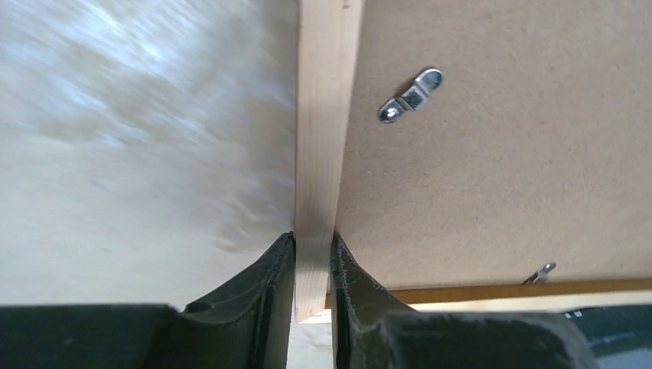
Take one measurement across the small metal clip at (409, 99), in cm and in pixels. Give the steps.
Real size ~ 2.4 cm
Endpoints: (382, 122), (441, 73)
Size in pixels = sqrt((441 - 382)**2 + (122 - 73)**2) = 77 px
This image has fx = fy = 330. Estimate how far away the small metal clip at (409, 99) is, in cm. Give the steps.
Depth = focal length * real size / size in pixels = 330 * 2.4 / 77 = 10.3 cm
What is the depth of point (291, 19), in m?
0.094
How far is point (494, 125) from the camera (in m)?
0.117
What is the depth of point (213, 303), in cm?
7.4
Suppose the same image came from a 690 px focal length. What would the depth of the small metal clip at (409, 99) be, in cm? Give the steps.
Depth = focal length * real size / size in pixels = 690 * 2.4 / 77 = 21.5 cm
